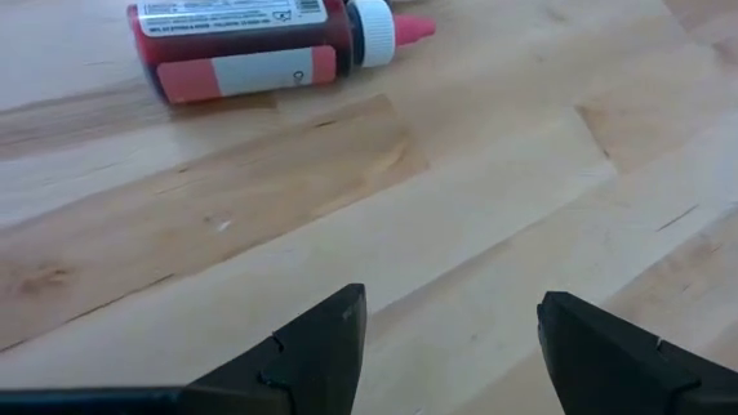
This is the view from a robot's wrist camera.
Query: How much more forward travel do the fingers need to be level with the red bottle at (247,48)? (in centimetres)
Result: Estimated 6.9 cm.
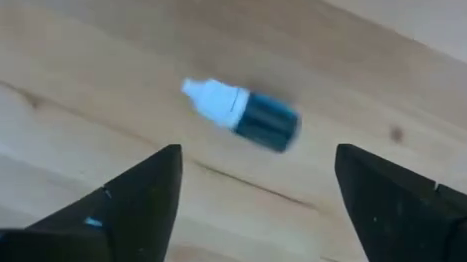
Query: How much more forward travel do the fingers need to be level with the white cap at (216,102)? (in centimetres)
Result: Estimated 3.3 cm.
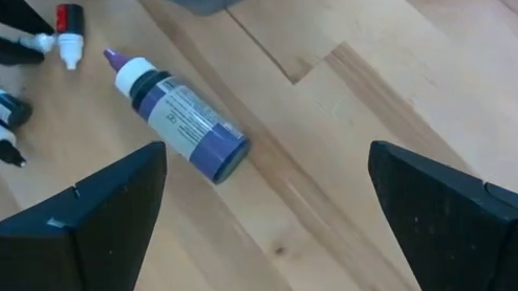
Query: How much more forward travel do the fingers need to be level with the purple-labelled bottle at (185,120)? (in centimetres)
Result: Estimated 9.5 cm.
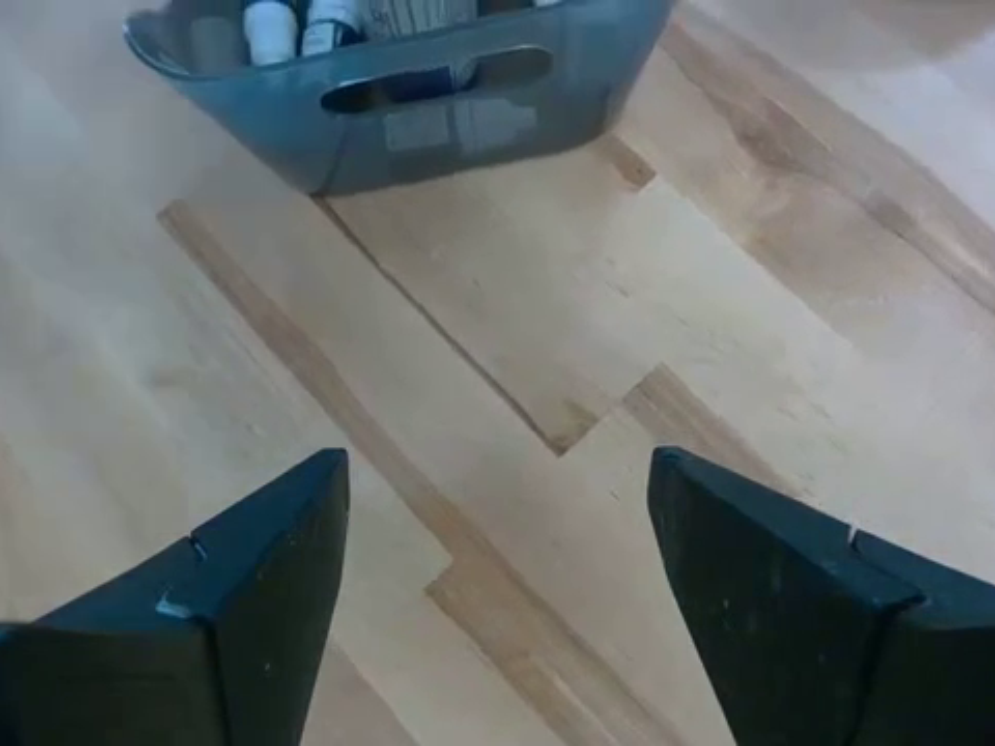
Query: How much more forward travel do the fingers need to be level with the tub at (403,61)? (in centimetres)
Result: Estimated 7.3 cm.
